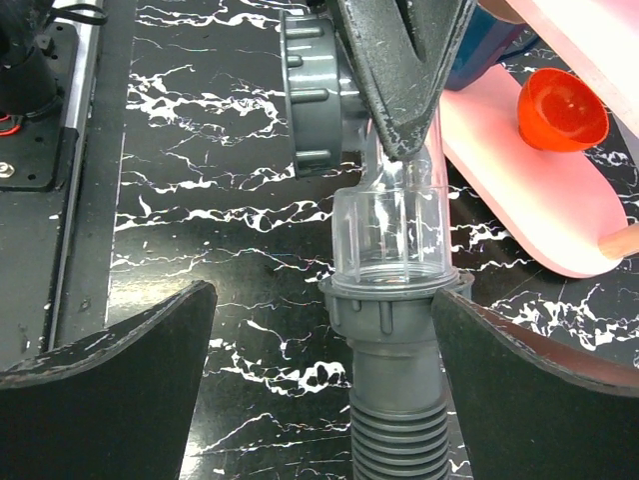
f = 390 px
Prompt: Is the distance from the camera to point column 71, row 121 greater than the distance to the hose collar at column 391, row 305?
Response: yes

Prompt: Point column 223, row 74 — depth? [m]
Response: 0.451 m

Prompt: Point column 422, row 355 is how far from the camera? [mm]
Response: 159 mm

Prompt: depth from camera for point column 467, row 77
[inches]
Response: 18.4 in

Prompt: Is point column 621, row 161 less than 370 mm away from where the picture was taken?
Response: no

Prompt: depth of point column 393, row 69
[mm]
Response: 138 mm

